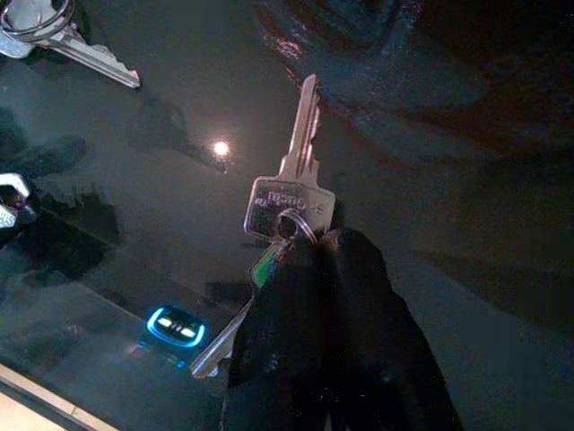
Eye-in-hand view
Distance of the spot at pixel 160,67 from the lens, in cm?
13.9 cm
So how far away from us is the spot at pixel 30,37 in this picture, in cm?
12.9 cm
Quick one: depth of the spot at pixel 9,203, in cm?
11.8 cm
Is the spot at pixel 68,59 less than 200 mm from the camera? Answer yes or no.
Yes
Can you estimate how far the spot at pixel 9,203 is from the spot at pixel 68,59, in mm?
63 mm
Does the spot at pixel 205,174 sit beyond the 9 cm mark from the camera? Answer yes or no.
Yes
